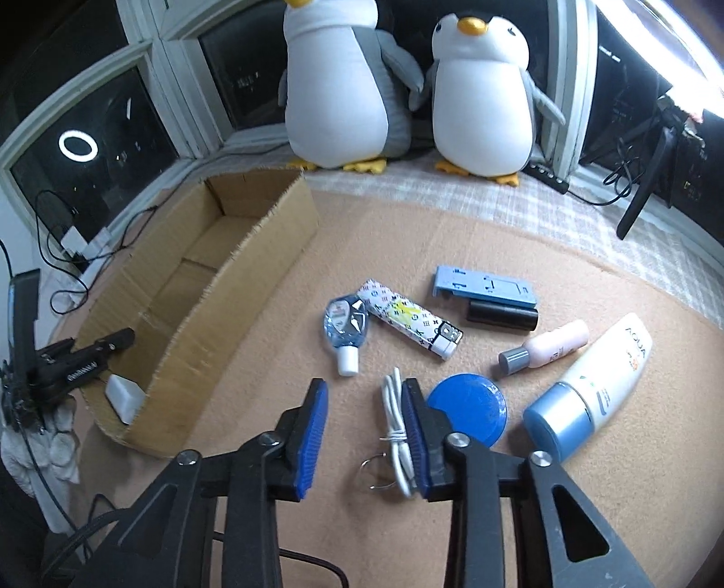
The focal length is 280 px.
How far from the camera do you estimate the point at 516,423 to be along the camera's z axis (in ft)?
0.479

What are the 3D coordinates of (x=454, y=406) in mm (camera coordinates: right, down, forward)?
(52, 52, 147)

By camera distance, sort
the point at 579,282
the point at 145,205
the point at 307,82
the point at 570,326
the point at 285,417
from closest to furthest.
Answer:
the point at 285,417
the point at 570,326
the point at 579,282
the point at 307,82
the point at 145,205

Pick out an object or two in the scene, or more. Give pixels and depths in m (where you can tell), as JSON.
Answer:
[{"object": "open cardboard box", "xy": [254, 253], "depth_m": 0.186}, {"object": "white charger", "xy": [123, 392]}, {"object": "blue phone stand", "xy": [487, 290], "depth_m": 0.182}, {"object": "black tube", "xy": [502, 317], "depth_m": 0.174}, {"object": "sunscreen tube", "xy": [593, 385], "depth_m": 0.120}, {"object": "white coiled cable", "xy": [395, 419]}]

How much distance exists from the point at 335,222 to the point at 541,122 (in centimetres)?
32.7

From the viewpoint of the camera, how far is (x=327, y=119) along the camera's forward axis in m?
0.266

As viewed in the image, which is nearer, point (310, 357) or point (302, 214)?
point (310, 357)

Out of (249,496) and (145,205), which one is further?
(145,205)

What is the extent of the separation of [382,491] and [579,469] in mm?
130

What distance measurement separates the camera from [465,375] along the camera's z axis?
6.18 inches

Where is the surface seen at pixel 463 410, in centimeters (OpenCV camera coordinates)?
(5.6, 5.4, 14.5)

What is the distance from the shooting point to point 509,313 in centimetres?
17.2

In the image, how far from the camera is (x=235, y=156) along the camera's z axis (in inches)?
18.14

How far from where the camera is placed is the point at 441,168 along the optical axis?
0.300 metres

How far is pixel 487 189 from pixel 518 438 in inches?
10.20

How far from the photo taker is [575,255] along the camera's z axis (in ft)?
0.673

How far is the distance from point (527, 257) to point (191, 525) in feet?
0.891

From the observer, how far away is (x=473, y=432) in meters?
0.138
